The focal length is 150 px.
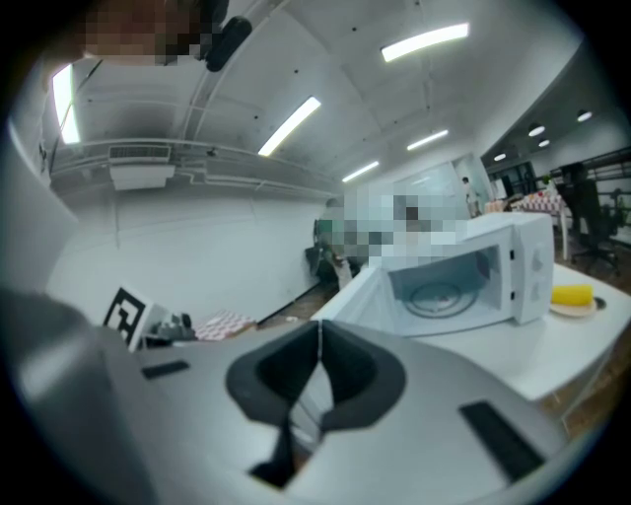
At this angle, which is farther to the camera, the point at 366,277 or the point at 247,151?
the point at 247,151

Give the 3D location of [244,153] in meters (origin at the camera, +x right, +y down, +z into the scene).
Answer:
(-1.241, -1.551, 2.042)

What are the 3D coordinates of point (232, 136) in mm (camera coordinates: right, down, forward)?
(-1717, -2185, 2259)

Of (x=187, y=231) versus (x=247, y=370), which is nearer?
(x=247, y=370)

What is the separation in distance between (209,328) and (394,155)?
6198mm

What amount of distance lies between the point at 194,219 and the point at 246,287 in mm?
1614

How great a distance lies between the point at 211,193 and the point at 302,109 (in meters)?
2.296

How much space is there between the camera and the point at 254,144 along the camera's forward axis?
274.8 centimetres

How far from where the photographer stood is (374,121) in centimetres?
307.7

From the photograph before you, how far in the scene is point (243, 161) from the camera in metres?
2.786

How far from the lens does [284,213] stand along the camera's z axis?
383.7 cm

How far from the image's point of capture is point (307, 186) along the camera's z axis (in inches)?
173.39

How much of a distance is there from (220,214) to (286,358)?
326.3cm

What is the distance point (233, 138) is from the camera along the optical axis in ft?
7.605

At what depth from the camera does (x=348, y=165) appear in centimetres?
492.7

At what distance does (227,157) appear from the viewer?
2.482 m

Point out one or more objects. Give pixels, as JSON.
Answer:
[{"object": "microwave", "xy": [483, 271]}]

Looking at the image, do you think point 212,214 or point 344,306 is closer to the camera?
point 344,306
